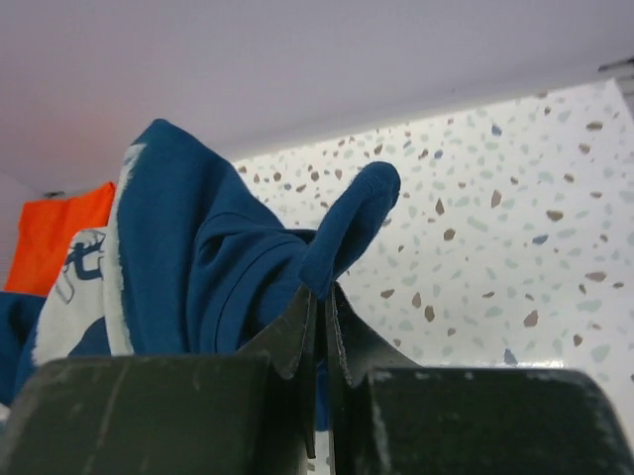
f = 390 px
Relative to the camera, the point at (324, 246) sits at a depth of 5 in.
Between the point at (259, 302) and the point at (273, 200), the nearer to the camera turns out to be the point at (259, 302).
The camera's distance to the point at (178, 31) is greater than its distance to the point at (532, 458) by 19 in.
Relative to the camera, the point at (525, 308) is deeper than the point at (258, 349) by 15 in.
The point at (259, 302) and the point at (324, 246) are 2 in apart.
